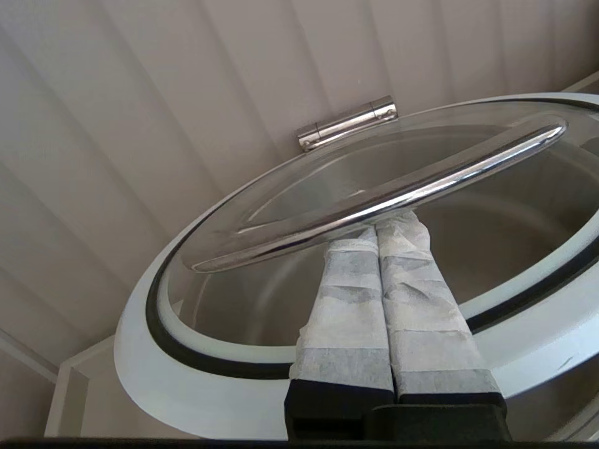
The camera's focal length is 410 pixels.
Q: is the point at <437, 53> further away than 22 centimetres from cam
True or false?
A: True.
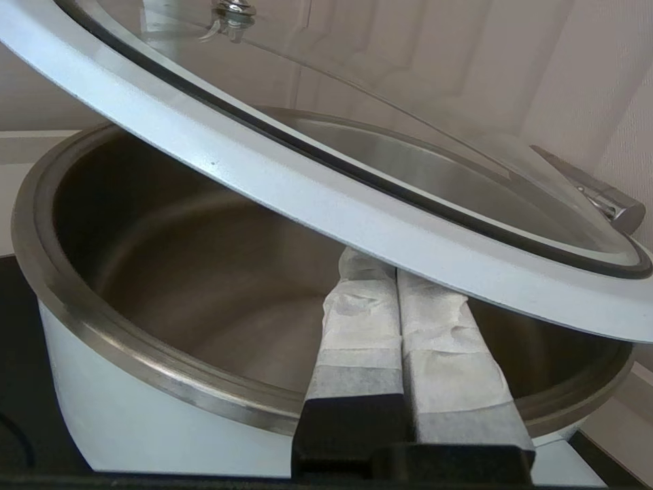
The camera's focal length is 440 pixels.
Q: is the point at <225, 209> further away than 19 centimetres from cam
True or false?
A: True.
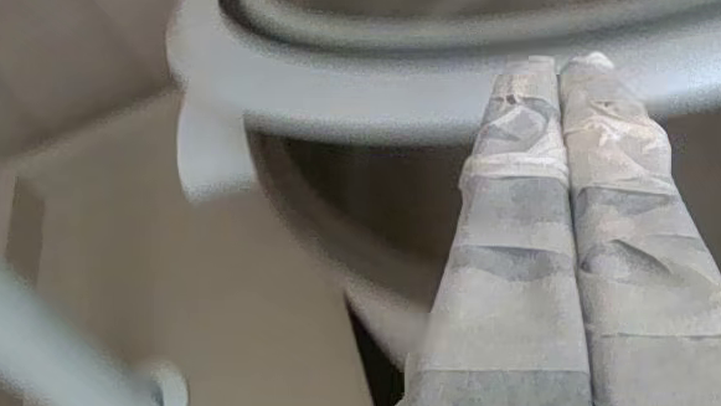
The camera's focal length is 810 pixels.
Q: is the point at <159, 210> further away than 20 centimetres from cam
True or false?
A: True.
